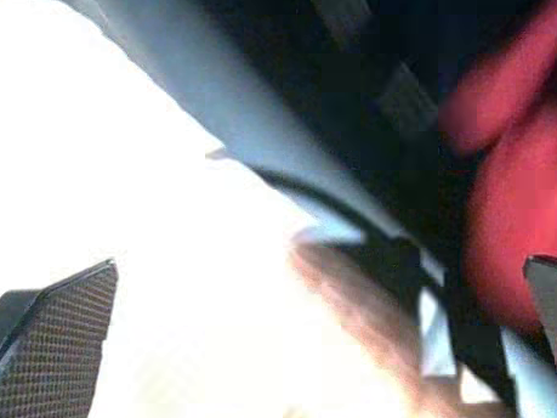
Pick the farther one: the spot at 180,408 or the spot at 68,401.

spot at 180,408

How far off is the spot at 102,314 from whoever took this picture, in centimeters? A rough figure will do.

10

Is distance camera to the spot at 136,238 smaller than 10 cm? Answer yes or no.

No.

Can you tell how far the spot at 149,363 is from the camera, in centimeters? A rough figure will do.

17

What's the range from the camera to the spot at 72,253, in centimeters? A rough figure will do.

18

What's the distance to the spot at 15,212 from the camera position, in centimeters? A rough figure will do.

18

what's the real distance the spot at 72,253 to the spot at 102,314
I need it in centimeters. A rough figure will do.

9

